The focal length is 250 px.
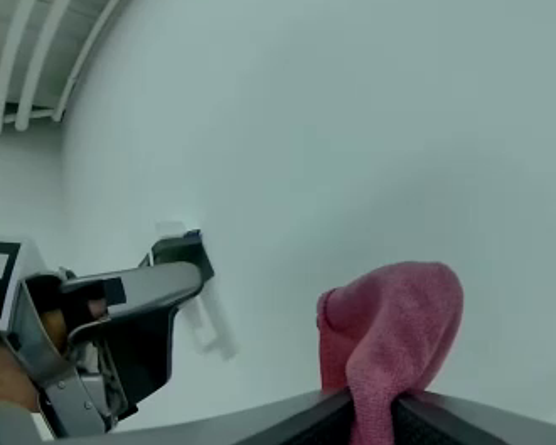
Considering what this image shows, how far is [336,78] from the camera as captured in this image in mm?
418

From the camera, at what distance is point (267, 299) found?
1.670 feet

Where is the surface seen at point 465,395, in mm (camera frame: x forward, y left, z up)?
(269, -279, -277)

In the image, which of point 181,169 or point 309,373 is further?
point 181,169

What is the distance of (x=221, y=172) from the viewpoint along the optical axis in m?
0.580

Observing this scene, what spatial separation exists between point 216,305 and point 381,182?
461 millimetres

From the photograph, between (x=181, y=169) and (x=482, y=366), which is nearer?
(x=482, y=366)

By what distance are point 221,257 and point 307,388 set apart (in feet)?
1.094

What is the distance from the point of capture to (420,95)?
13.02 inches

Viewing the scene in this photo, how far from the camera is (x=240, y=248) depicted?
54.9 centimetres

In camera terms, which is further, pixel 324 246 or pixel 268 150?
pixel 268 150

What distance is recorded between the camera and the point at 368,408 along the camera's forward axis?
76 mm

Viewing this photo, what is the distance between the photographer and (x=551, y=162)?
0.697 ft

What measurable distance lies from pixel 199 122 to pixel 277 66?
9.23 inches

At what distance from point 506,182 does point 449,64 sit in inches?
8.01

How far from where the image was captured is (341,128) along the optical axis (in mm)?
410

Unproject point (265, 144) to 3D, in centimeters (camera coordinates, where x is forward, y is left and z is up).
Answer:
(50.6, 2.8, 14.9)

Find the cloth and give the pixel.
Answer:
[396, 332]
